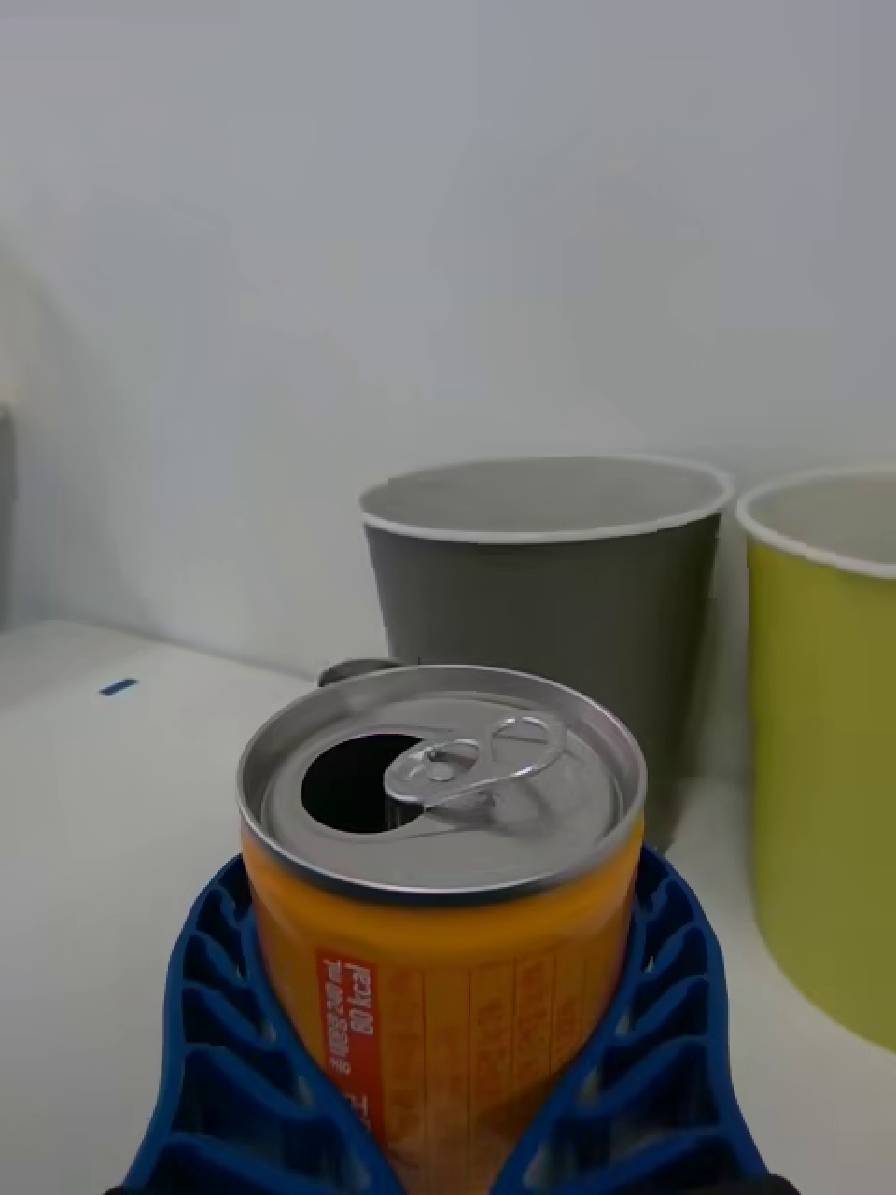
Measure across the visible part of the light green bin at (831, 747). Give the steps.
True size: about 26.4 cm
Edge pixels: (816, 473), (816, 1005)
Apparent size = 1005 - 473 = 532 px
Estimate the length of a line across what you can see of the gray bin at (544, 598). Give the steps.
True size: about 17.0 cm
Edge pixels: (380, 600), (696, 657)
Apparent size = sqrt((696 - 380)^2 + (657 - 600)^2) = 321 px
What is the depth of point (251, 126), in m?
0.55
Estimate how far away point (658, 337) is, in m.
0.43
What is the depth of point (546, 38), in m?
0.43
